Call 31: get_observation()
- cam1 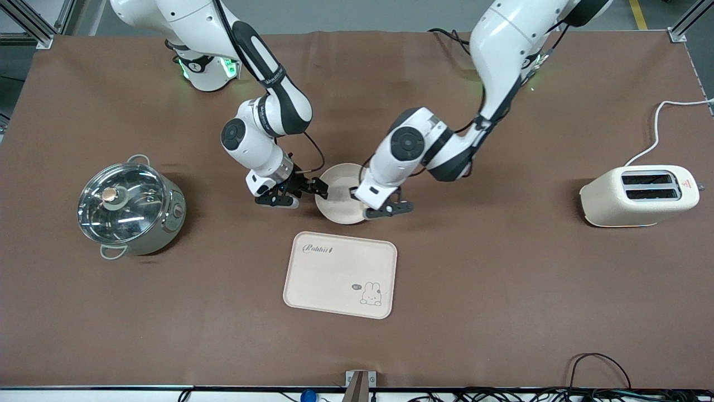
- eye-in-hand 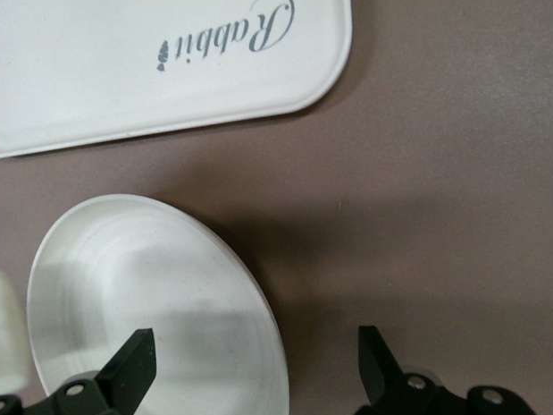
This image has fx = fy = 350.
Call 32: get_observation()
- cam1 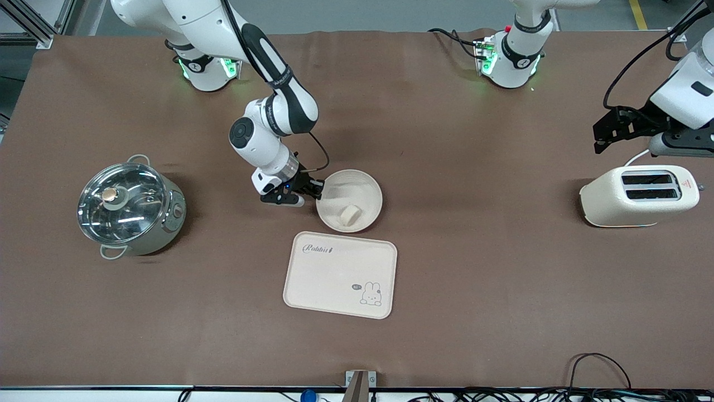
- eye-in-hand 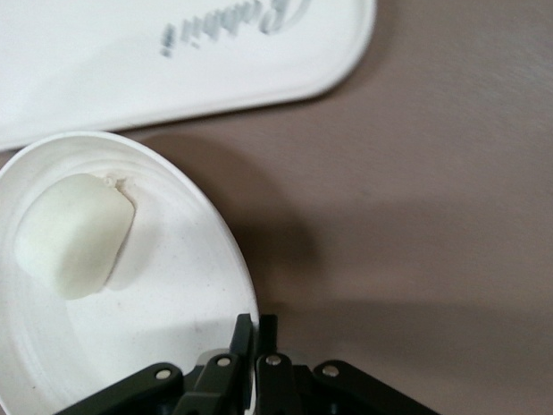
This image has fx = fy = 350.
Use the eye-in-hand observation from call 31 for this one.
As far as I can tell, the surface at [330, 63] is 16.3 centimetres from the camera.
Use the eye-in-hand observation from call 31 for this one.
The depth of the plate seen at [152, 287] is 22.5 centimetres.
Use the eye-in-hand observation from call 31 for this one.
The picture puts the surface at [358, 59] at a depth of 16.2 centimetres.
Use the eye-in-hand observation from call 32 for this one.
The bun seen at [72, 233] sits 16.3 centimetres from the camera.
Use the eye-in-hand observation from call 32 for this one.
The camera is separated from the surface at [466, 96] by 14.1 centimetres.
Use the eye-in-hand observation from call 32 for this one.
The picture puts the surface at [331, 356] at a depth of 17.5 centimetres.
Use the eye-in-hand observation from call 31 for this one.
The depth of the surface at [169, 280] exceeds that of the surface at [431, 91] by 6.5 centimetres.
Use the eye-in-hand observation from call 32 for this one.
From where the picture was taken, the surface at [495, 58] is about 13.5 centimetres away.
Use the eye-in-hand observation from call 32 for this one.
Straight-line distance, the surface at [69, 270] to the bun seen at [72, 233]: 1.8 centimetres.
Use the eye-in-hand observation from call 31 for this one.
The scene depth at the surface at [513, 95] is 14.0 centimetres.
